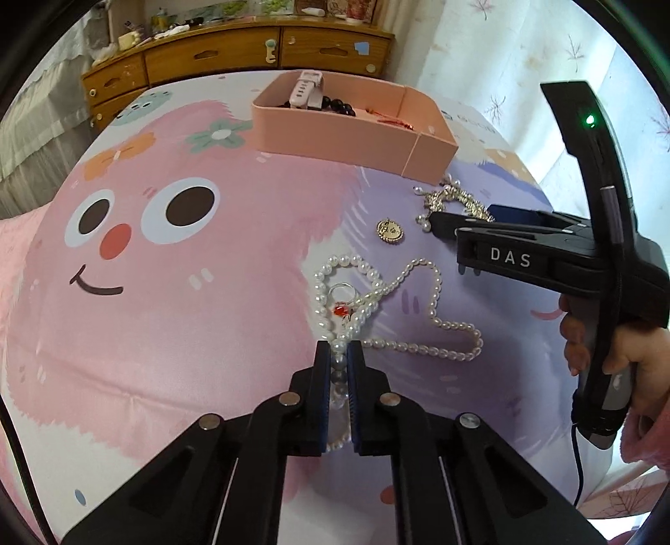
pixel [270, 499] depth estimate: 0.04 meters
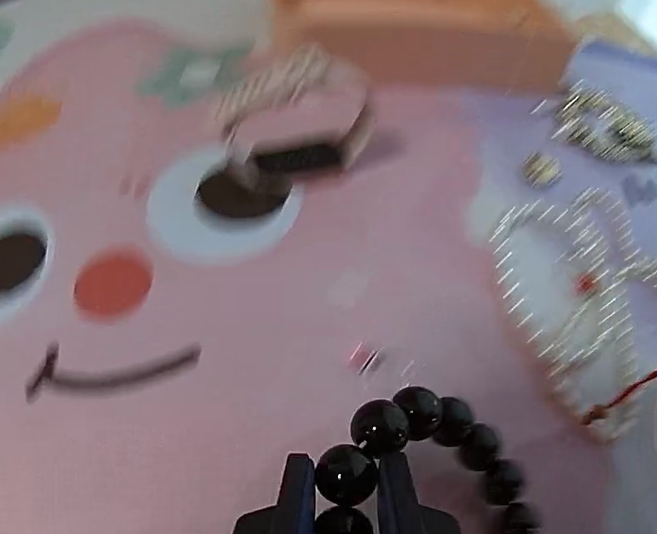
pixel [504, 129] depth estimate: 0.27 meters
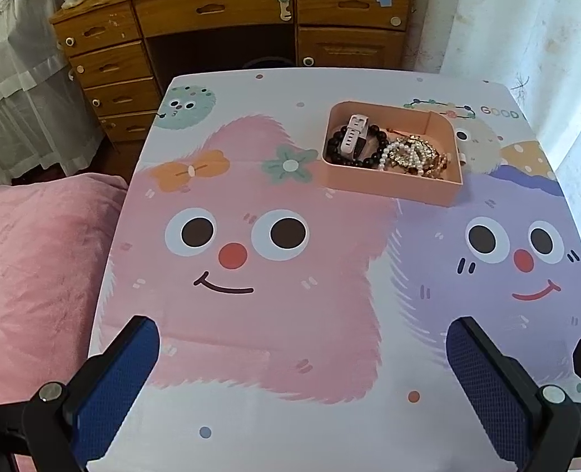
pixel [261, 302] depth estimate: 0.37 meters
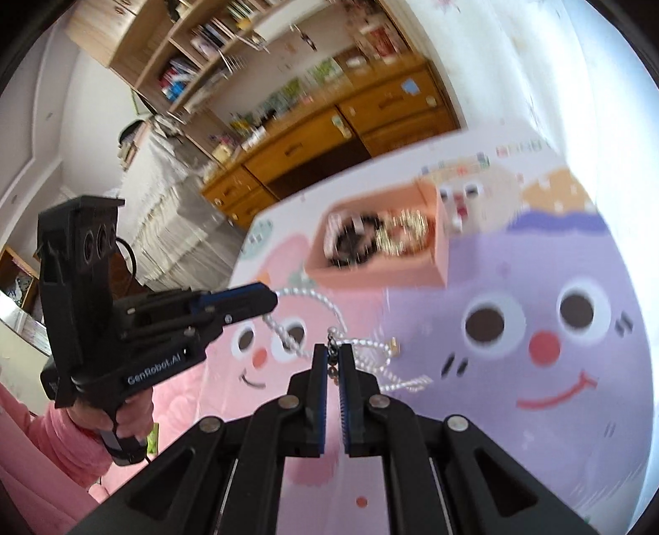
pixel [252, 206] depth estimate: 1.22 meters
